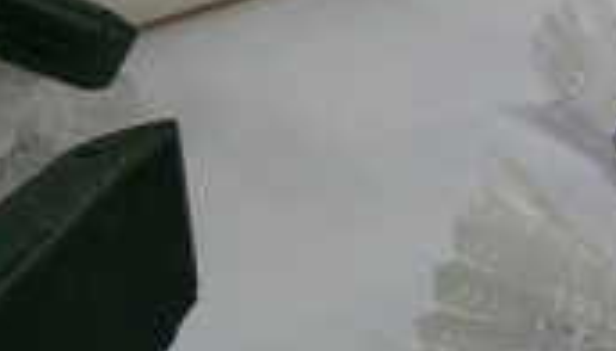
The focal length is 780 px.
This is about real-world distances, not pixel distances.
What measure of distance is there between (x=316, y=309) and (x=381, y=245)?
35mm

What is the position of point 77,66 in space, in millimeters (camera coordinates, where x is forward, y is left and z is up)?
(279, 74, 37)

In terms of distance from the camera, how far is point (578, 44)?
289 millimetres

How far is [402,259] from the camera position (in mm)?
254

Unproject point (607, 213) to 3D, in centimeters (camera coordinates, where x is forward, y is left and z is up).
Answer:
(26.2, -10.5, -1.4)

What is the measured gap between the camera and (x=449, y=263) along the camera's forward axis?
0.621ft

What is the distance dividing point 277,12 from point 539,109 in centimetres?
17.2

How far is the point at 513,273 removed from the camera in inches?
7.44

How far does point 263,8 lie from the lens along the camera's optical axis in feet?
1.467

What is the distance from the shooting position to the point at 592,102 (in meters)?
0.286

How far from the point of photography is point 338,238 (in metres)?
0.266

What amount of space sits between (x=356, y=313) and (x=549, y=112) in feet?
0.471

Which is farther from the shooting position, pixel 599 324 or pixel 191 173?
pixel 191 173

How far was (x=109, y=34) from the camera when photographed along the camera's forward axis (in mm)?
277

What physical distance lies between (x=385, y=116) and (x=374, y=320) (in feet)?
0.400

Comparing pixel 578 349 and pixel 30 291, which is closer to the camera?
pixel 30 291

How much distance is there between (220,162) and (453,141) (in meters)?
0.090

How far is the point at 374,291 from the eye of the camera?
242mm

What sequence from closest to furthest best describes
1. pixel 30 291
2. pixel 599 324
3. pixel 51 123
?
pixel 30 291
pixel 599 324
pixel 51 123

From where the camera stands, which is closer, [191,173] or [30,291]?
[30,291]

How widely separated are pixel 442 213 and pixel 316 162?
0.188 ft

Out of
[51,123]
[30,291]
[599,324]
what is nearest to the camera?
[30,291]

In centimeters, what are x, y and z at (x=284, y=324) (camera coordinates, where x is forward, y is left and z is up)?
(23.5, 0.5, -4.2)
